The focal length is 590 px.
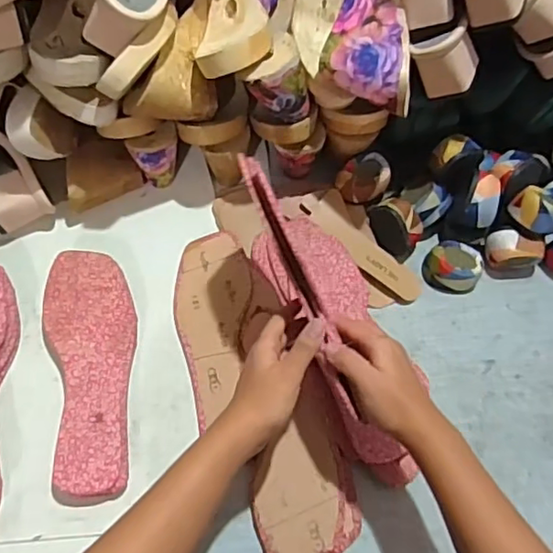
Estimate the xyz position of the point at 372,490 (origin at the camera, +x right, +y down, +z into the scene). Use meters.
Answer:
(0.092, 0.207, 0.579)

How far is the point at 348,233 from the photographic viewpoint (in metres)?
0.685

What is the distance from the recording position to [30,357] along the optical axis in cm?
59.2

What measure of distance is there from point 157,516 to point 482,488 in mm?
227

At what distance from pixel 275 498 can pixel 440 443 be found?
0.178 metres

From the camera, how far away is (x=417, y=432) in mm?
445

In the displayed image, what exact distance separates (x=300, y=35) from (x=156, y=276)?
0.987 ft

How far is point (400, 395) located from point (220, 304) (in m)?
0.234

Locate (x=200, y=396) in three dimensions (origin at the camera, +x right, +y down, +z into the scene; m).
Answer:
(-0.077, 0.120, 0.586)

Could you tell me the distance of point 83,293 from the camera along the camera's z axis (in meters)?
0.600

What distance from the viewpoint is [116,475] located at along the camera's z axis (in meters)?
0.528

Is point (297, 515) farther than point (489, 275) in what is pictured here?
No

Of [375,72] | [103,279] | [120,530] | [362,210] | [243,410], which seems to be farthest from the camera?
[362,210]

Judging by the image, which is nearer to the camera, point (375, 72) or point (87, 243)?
point (375, 72)

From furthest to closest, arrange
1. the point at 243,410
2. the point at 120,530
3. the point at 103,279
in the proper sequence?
the point at 103,279 > the point at 243,410 > the point at 120,530

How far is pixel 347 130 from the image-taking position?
0.631m

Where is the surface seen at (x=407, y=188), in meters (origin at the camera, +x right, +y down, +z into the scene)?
(0.157, -0.107, 0.705)

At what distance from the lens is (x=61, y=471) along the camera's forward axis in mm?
520

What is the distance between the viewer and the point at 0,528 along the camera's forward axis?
1.688ft

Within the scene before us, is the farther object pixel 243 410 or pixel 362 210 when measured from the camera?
pixel 362 210

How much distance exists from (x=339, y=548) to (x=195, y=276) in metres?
0.301

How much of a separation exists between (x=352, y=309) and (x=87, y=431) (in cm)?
29.3

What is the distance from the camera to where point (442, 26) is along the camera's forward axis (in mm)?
541
